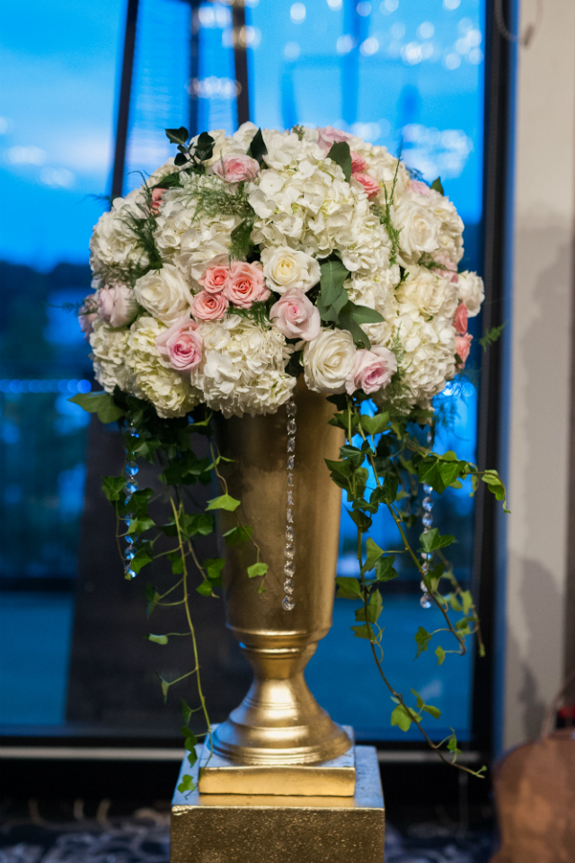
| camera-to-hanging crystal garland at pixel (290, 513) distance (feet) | 5 |
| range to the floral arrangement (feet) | 4 |
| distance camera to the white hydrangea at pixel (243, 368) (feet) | 4 |
